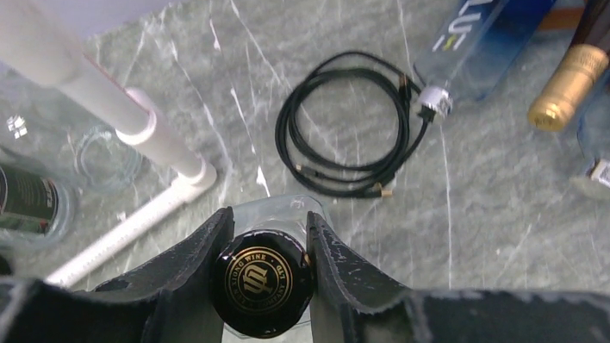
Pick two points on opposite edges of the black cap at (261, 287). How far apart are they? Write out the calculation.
True size ≈ 3.2 cm
Edges: (261, 230), (261, 338)
Size in pixels = 338 - 230 = 108 px
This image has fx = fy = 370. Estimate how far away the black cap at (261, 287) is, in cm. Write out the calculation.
Distance = focal length × true size / size in pixels = 370 × 3.2 / 108 = 11.0 cm
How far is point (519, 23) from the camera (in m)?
0.357
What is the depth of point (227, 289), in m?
0.110
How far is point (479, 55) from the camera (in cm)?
34.3
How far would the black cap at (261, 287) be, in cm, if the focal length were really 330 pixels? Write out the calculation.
Distance = focal length × true size / size in pixels = 330 × 3.2 / 108 = 9.8 cm
